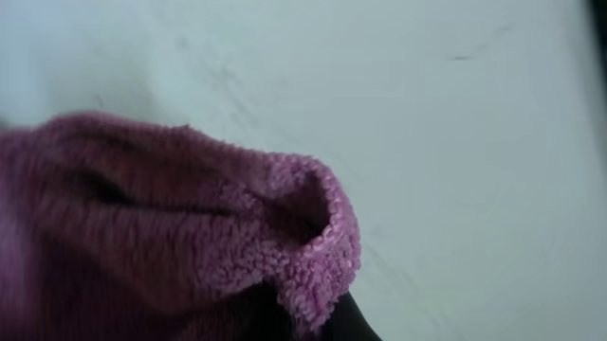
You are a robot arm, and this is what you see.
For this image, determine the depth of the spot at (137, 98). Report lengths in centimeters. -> 23.8 centimeters
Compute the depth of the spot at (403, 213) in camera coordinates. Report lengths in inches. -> 11.9 inches
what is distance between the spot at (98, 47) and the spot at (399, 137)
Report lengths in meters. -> 0.237 meters
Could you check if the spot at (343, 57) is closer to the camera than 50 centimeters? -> yes
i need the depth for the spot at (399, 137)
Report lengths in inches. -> 10.1 inches
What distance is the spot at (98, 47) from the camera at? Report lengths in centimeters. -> 21.6 centimeters
